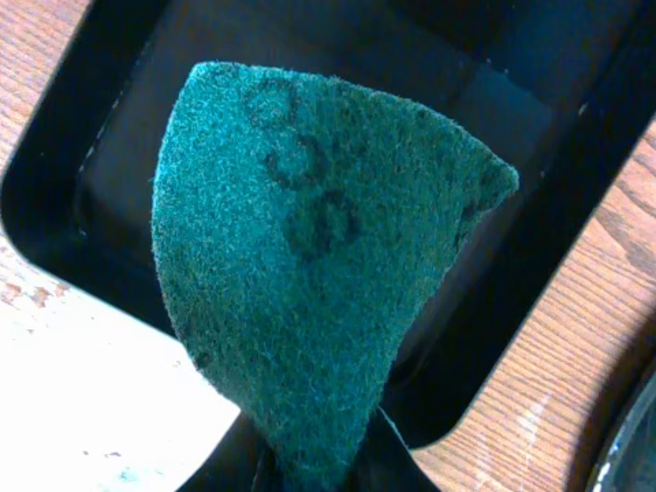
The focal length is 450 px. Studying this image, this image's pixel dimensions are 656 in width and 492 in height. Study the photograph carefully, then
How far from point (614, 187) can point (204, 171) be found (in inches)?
8.10

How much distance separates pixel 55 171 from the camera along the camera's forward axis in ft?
0.540

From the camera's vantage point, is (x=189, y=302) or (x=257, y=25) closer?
(x=189, y=302)

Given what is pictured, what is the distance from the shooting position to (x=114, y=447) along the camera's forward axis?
20.1cm

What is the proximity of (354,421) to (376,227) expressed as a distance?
1.14 inches

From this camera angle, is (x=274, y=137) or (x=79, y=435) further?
(x=79, y=435)

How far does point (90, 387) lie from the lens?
0.645 feet

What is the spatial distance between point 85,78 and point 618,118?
0.202m

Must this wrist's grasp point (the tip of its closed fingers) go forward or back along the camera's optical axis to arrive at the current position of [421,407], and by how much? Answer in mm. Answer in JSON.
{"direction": "forward", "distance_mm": 95}

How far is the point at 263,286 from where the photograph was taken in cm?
6.5

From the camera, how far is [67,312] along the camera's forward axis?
0.192m

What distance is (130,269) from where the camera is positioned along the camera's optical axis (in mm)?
184

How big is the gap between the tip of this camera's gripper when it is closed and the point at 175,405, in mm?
131

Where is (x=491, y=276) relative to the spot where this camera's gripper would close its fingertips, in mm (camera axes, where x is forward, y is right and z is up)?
(103, 76, 20)

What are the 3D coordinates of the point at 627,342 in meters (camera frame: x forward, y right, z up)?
(0.218, 0.145, -0.047)

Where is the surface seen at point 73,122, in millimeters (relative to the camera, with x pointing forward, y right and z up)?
(160, -94, 46)

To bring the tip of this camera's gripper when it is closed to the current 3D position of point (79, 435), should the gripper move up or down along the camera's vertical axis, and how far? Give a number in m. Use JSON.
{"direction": "down", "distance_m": 0.054}

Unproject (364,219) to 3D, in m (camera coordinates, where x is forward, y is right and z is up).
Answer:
(0.066, 0.005, 0.004)

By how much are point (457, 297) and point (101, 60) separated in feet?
0.569

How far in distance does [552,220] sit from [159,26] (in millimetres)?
177

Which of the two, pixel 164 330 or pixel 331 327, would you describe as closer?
pixel 331 327

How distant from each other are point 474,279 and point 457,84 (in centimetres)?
8.6

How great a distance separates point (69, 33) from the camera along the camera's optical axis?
17.8cm

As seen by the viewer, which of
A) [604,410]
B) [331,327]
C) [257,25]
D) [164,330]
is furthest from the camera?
[604,410]

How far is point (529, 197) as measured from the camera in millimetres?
200

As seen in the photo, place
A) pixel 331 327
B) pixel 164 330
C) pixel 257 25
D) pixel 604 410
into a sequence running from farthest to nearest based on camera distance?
pixel 604 410, pixel 257 25, pixel 164 330, pixel 331 327

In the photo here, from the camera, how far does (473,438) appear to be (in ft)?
0.713
